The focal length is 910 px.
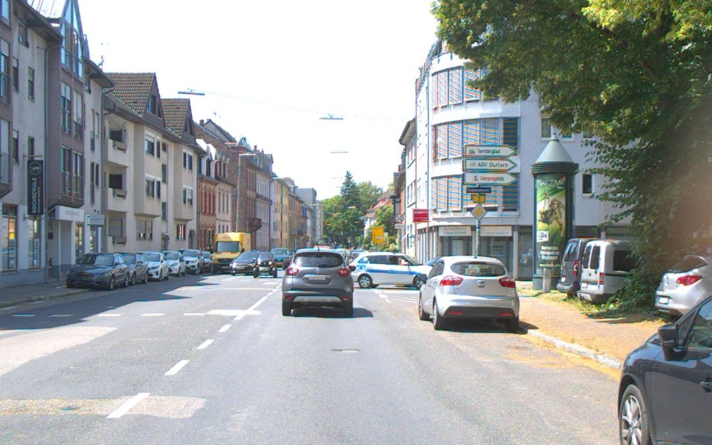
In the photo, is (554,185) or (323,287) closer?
(323,287)

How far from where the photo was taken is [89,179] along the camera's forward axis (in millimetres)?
50031

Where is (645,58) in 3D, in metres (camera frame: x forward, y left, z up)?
(24.01, -7.62, 4.12)

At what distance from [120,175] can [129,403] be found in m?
51.4

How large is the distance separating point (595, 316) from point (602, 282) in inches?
85.6

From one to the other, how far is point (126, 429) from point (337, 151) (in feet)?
201

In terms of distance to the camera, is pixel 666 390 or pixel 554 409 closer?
pixel 666 390

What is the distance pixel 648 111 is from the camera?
19392 mm

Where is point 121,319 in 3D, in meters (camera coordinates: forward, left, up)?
(20.95, 5.45, -2.13)

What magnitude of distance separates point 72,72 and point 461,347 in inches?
1323

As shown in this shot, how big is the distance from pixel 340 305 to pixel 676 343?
16188 millimetres

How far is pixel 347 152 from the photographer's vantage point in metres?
68.4

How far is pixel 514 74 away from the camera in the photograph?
20828mm

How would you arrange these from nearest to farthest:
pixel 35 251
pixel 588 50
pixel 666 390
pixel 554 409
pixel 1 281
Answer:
pixel 666 390, pixel 554 409, pixel 588 50, pixel 1 281, pixel 35 251

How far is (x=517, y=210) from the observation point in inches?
1869

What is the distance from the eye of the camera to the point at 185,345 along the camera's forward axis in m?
14.9

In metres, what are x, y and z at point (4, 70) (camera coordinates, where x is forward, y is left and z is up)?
(34.11, 13.23, 5.43)

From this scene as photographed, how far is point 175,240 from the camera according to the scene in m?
72.2

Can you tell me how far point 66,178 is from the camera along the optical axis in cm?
4225

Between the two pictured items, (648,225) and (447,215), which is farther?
(447,215)

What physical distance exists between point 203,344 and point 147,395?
532 centimetres

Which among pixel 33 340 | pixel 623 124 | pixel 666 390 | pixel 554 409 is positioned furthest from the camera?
pixel 623 124

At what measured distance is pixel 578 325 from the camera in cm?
1828
